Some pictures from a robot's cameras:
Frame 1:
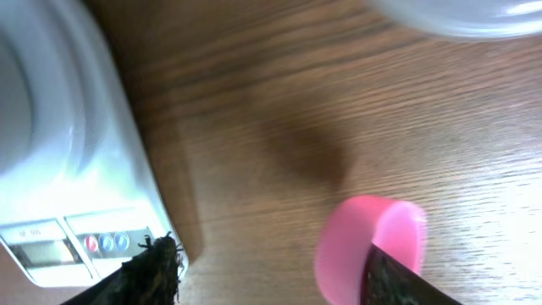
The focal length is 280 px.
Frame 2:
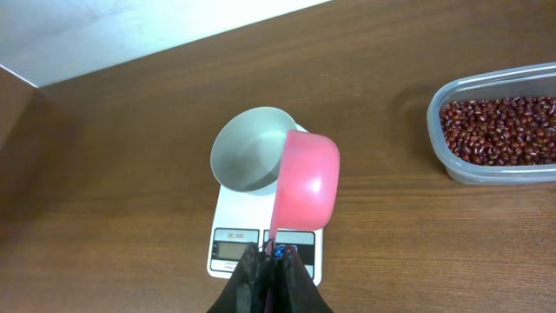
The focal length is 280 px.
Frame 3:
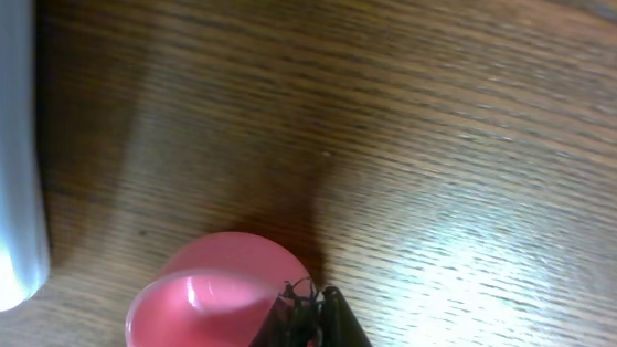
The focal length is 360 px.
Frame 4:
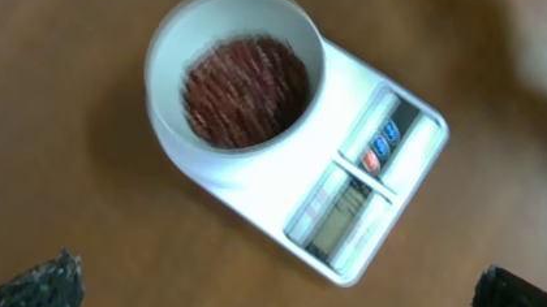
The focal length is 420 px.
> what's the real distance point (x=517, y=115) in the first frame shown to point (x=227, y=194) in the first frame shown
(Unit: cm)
The segment joining point (x=517, y=115) in the first frame shown and point (x=227, y=194) in the first frame shown has a length of 15.4 cm.
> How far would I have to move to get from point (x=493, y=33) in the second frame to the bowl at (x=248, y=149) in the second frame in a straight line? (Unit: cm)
The actual distance between point (x=493, y=33) in the second frame and the bowl at (x=248, y=149) in the second frame is close to 39.4 cm.
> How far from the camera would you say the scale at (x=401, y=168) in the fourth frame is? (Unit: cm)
The depth at the scale at (x=401, y=168) in the fourth frame is 32.5 cm.
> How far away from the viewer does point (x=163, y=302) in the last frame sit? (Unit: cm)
Measured from the camera, point (x=163, y=302) in the last frame is 33.9 cm away.
